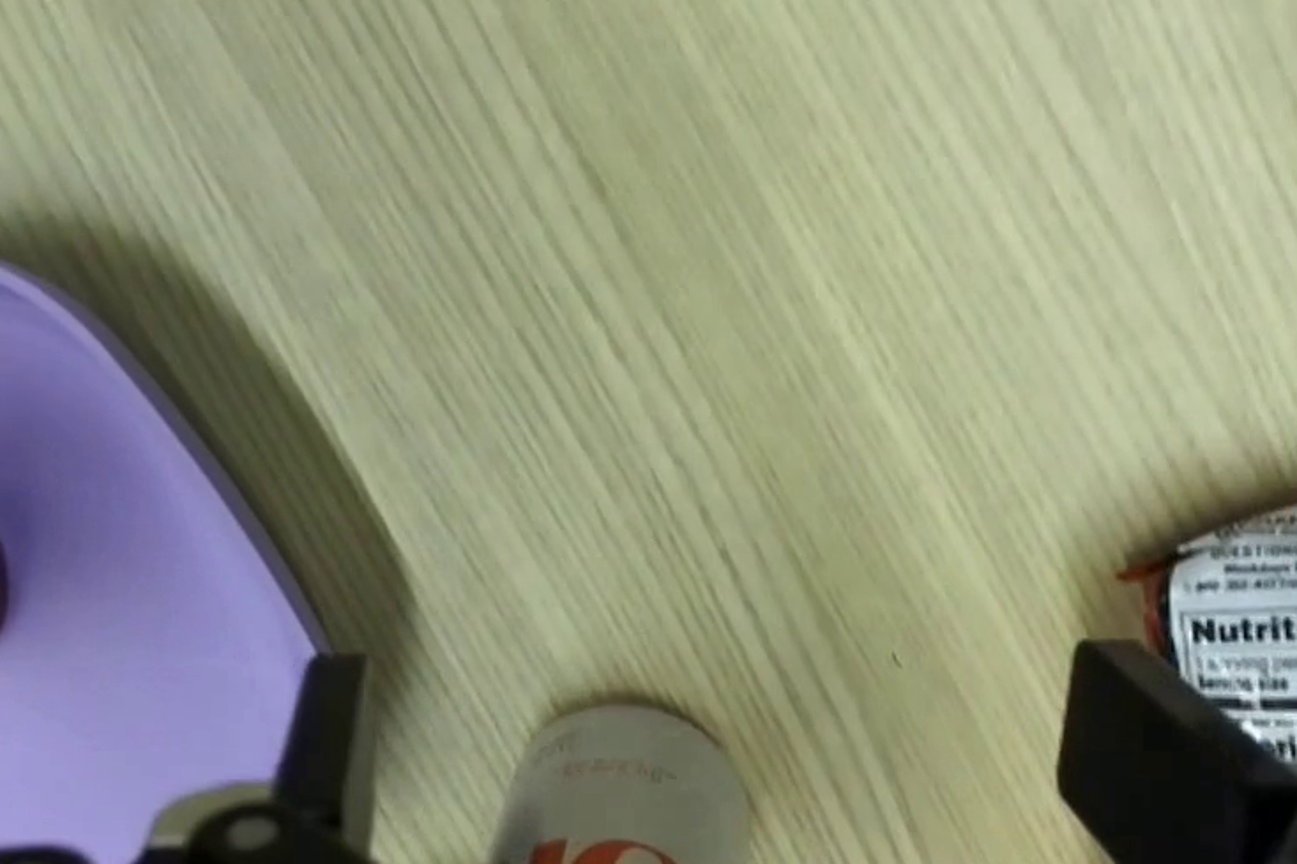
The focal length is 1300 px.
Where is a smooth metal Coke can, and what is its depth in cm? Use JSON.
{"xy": [635, 831], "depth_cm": 25.4}
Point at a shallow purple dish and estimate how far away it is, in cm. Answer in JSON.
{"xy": [129, 636], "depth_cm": 32.1}
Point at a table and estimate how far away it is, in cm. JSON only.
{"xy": [712, 373], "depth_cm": 27.3}
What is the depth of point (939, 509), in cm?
27.3
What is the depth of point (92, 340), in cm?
27.4
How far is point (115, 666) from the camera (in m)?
0.325
